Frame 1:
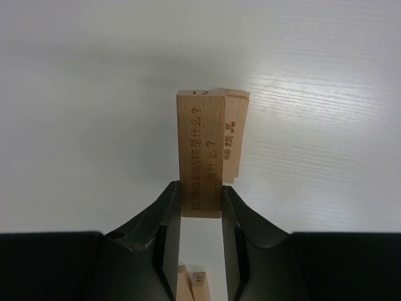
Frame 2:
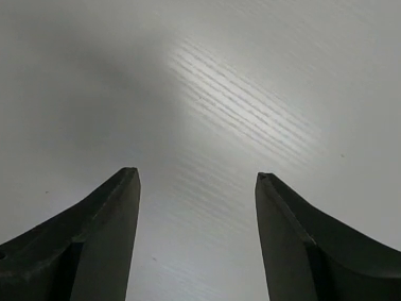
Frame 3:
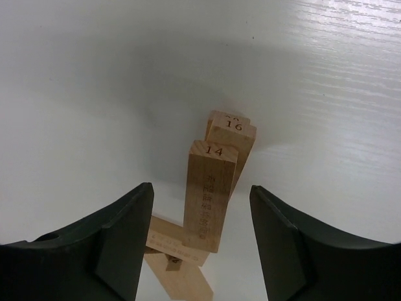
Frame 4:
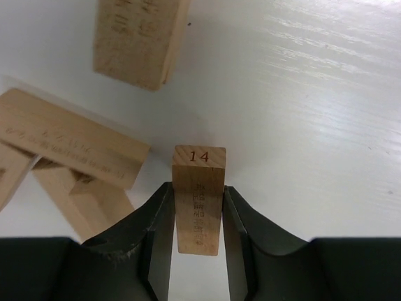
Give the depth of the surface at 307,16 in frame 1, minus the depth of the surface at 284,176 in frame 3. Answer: 56 millimetres
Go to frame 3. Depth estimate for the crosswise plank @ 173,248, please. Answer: 220 millimetres
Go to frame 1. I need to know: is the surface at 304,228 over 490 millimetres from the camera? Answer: No
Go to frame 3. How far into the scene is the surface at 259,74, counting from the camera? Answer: 143 millimetres
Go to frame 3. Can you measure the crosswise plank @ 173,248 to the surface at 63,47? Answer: 174 millimetres
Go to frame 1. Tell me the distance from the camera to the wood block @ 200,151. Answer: 132 millimetres
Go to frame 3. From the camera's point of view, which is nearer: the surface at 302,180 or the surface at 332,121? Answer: The surface at 332,121
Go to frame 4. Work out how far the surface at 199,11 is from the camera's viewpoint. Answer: 106 millimetres
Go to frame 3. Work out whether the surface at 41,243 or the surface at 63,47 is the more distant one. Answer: The surface at 63,47
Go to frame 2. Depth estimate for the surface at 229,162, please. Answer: 299 millimetres
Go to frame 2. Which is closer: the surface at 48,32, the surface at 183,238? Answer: The surface at 48,32
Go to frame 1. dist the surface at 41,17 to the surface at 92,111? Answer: 108 millimetres
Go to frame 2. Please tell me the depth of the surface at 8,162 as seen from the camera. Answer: 280 millimetres
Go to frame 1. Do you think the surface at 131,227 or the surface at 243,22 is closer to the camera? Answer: The surface at 131,227
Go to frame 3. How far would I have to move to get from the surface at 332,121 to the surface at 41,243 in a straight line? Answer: 150 millimetres
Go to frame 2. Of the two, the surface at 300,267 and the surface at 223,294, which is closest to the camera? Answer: The surface at 300,267
